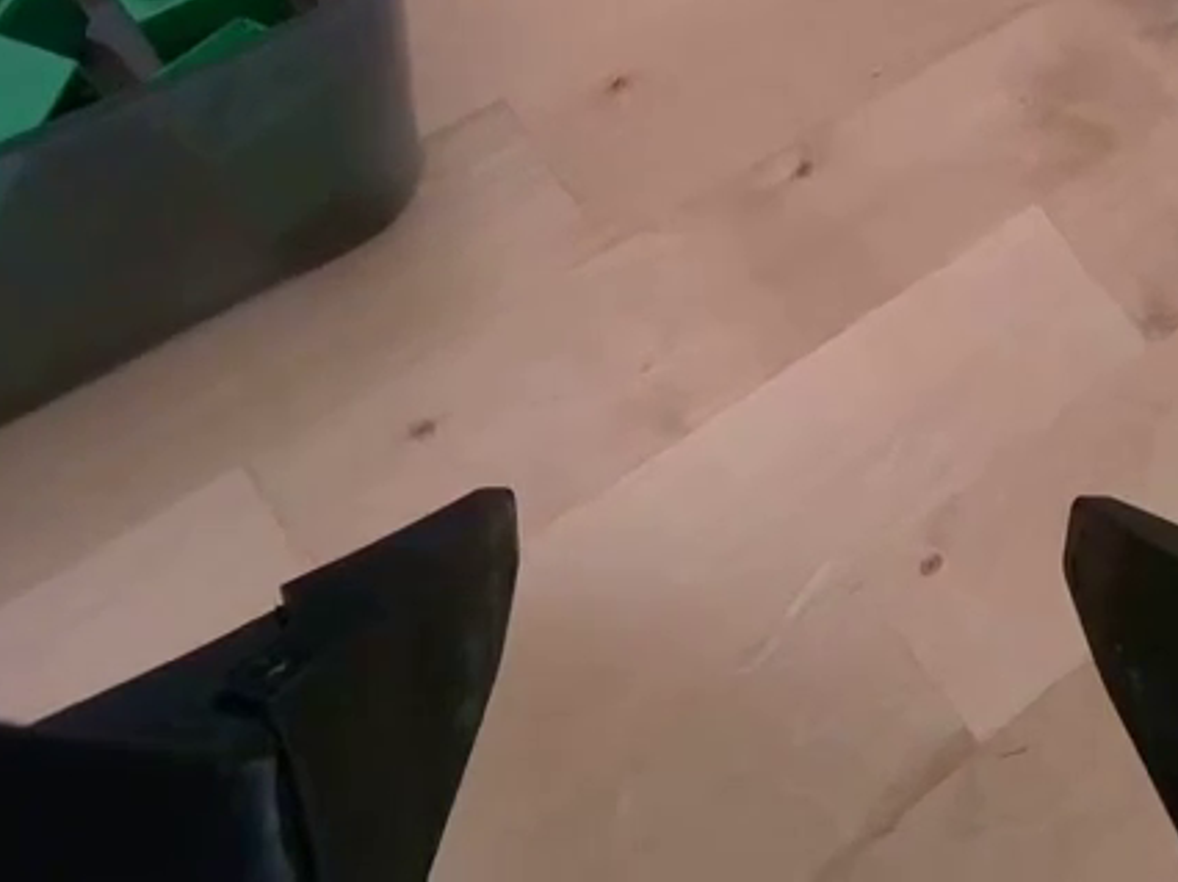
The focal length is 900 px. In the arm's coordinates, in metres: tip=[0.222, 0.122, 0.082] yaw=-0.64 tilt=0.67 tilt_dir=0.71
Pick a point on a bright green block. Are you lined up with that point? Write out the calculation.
Bright green block: pixel (1, 95)
Where the gripper would land if lowered vertically: (688, 605)
Offset right in the image ≈ -0.139 m
Offset up in the image ≈ 0.091 m
Image right, in the arm's axes = (cos(yaw), sin(yaw)) = (cos(-0.64), sin(-0.64)) = (0.802, -0.597)
Image up, in the arm's axes = (-sin(yaw), cos(yaw)) = (0.597, 0.802)
Move = offset right × image right + offset up × image up = -0.139 × (0.802, -0.597) + 0.091 × (0.597, 0.802) = (-0.057, 0.156) m
Goal = tip + move = (0.222, 0.122) + (-0.057, 0.156) = (0.165, 0.278) m
Distance to move = √((-0.057)² + 0.156²) = 0.166 m
Lined up (within 0.02 m)? 0.166 ≥ 0.02, so no
